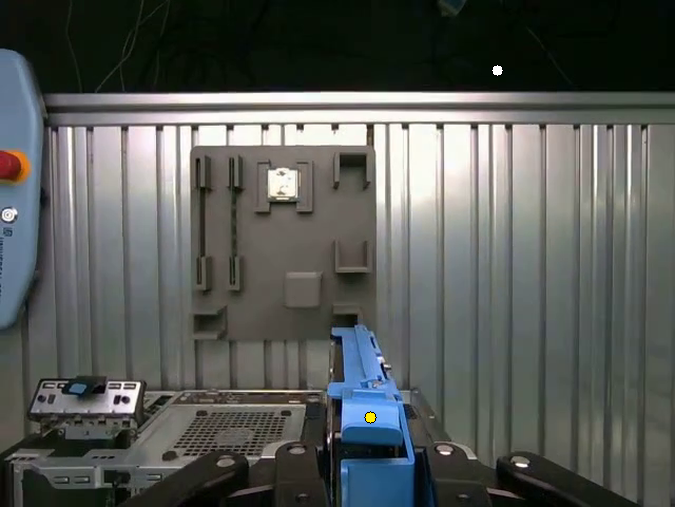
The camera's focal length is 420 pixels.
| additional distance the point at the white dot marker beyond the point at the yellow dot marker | 1.165 m |
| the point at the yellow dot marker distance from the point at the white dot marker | 1.414 m |
